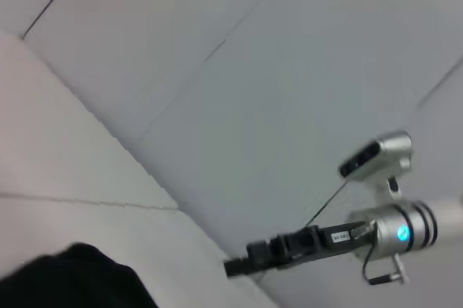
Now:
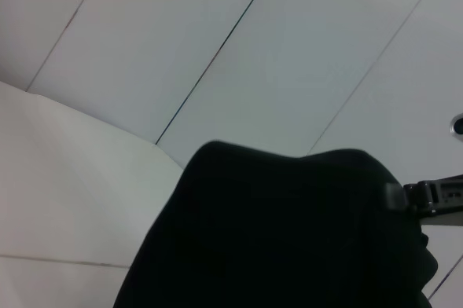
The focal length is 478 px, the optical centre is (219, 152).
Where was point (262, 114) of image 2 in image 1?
[152, 15]
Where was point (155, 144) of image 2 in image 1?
[21, 39]
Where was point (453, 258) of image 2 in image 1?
[333, 189]
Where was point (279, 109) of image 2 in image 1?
[172, 11]
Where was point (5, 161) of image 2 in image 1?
out of view
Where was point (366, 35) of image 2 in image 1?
out of view
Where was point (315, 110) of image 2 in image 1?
[213, 18]
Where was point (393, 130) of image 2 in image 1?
[292, 50]
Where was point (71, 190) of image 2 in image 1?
out of view
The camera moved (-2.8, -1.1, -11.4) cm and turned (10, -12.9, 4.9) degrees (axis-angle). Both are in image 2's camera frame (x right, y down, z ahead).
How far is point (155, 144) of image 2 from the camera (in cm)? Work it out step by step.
Match in image 1: (21, 39)
Lens distortion: small
Corrected for the turn = (21, 39) rotated by (-10, 12.9, -4.9) degrees = (137, 140)
Parallax in x = 137 − 155 = -18 px
Pixels from centre = 137 − 219 = -82 px
Depth = (focal length × move right − pixels from centre × move ahead) ÷ parallax = (478 × (-2.8) − (-82) × (-11.4)) ÷ (-18) = (-1338.4 − 934.8) ÷ (-18) = -2273.2 ÷ (-18) = 126.3 cm
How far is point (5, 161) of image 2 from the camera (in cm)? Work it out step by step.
Match in image 1: out of view, so can't triangulate
Depth by eye ≈ 62.7 cm
